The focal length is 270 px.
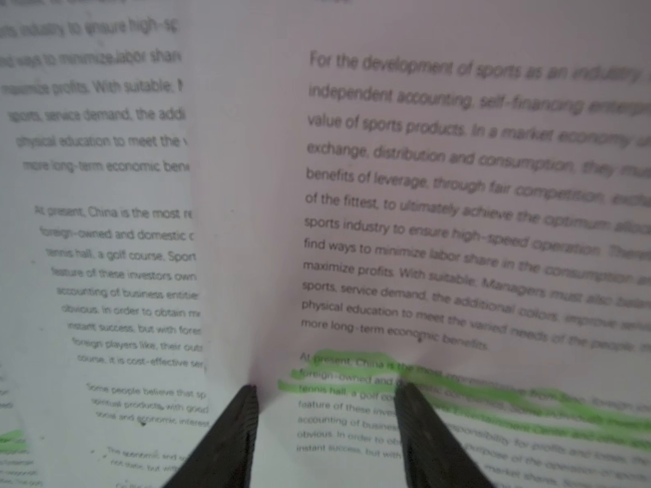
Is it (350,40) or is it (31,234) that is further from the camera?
(31,234)

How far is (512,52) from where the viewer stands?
64 millimetres

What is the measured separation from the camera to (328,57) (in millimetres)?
68

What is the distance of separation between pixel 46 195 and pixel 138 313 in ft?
0.144

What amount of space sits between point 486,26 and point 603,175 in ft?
0.151

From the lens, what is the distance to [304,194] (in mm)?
78

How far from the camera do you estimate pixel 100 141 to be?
0.078 m

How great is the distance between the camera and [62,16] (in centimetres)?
7.0

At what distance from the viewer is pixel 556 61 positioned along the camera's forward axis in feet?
0.209

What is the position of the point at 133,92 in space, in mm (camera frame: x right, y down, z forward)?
(-52, -38, 74)

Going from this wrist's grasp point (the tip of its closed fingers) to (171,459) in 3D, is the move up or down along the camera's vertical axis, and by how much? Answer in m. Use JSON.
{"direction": "down", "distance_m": 0.035}

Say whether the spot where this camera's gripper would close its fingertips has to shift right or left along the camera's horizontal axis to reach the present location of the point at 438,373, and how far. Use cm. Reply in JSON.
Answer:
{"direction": "right", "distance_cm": 3.9}

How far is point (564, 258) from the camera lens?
0.077 meters

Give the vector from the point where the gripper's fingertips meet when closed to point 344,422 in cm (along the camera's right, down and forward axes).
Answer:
(0.8, 1.1, 0.6)

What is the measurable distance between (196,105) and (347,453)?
0.401 feet

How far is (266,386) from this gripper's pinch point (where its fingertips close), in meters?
0.021

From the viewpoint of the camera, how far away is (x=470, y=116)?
0.069 metres

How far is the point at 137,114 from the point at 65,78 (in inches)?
0.82

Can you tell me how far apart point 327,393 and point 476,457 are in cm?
5.9

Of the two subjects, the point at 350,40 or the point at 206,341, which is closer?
the point at 350,40

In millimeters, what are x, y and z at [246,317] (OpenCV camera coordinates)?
(-26, 23, 92)

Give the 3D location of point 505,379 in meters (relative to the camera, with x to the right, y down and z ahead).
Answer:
(0.059, 0.041, 0.090)

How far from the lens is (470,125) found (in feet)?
0.227

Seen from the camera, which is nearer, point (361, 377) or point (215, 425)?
point (215, 425)

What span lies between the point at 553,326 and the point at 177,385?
129 mm
